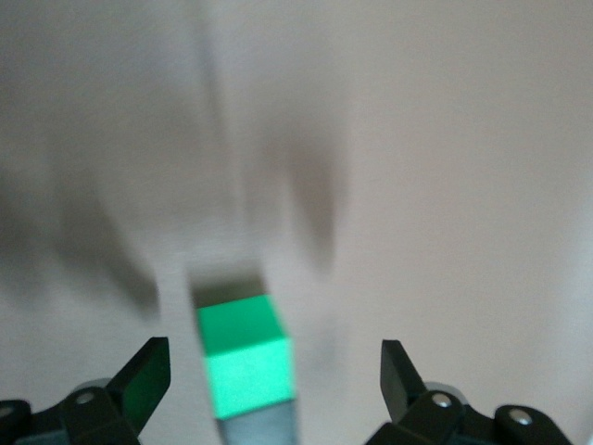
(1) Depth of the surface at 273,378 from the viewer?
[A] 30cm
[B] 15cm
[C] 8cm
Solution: B
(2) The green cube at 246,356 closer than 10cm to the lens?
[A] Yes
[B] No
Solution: B
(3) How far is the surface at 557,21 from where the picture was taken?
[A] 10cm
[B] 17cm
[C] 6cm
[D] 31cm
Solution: B
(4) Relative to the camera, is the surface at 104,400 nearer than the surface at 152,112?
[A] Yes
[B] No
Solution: A
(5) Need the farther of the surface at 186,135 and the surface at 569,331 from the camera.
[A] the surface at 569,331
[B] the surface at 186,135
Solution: A
